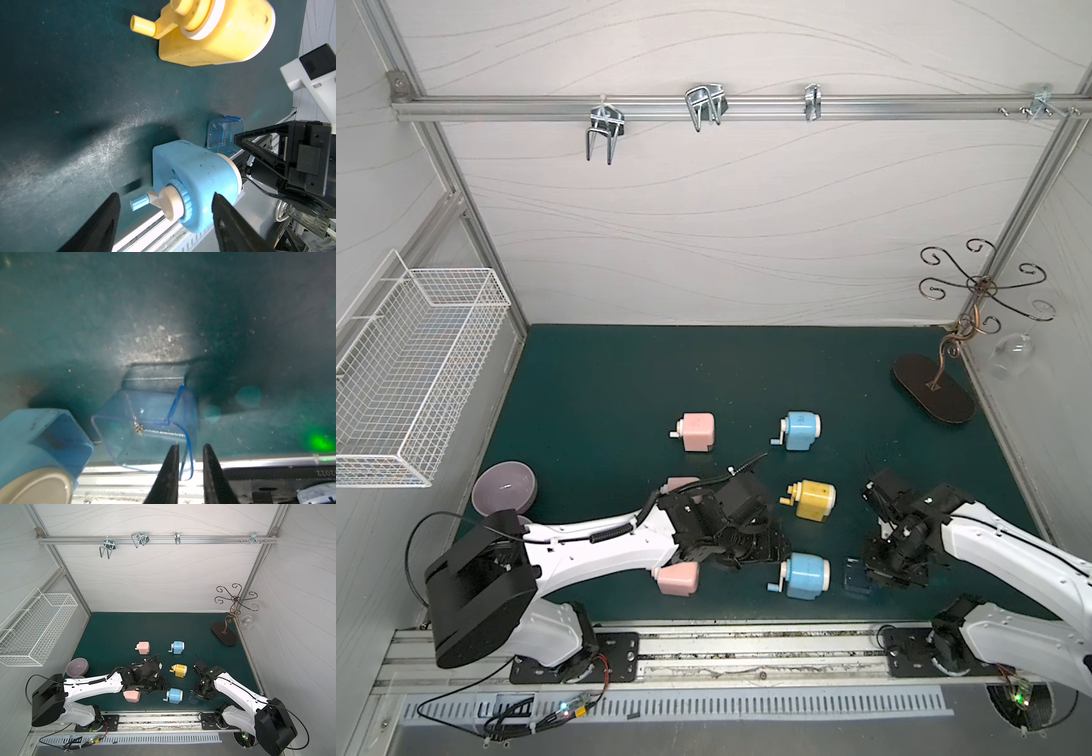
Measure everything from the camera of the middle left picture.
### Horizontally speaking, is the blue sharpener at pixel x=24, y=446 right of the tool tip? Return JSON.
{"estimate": false}

